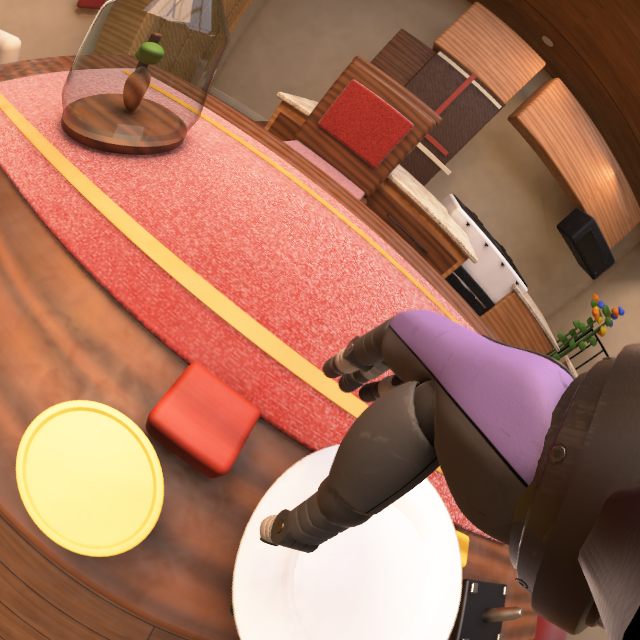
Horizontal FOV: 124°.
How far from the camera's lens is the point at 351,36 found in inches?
92.59

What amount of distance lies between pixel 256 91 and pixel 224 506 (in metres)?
4.332

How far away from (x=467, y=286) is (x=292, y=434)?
7.888ft

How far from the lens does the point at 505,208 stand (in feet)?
9.988

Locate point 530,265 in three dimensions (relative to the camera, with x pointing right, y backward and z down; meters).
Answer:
(2.891, -3.315, -0.749)

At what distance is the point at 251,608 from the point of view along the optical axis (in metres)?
0.118

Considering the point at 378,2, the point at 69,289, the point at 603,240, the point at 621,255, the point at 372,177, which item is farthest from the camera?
the point at 621,255

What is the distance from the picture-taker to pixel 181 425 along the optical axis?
19.2 cm

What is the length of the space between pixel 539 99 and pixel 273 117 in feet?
7.770

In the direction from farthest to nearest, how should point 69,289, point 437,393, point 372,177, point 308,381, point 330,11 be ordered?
point 330,11
point 372,177
point 308,381
point 69,289
point 437,393

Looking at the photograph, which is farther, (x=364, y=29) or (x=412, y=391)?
(x=364, y=29)

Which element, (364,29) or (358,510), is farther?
(364,29)

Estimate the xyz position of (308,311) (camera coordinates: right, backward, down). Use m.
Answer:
(-0.016, -0.400, -0.011)

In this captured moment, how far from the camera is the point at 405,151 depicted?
1378 mm

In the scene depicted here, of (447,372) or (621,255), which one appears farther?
(621,255)

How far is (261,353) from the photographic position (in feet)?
1.028

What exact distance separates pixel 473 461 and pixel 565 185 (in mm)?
3405

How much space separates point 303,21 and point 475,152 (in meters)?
2.701

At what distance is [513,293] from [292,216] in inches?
92.60

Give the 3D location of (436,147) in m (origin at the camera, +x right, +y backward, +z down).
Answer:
(1.065, -2.250, -1.577)

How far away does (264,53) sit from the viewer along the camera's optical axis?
2.692m

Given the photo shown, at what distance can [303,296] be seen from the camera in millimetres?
412

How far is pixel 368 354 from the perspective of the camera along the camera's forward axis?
0.151 m
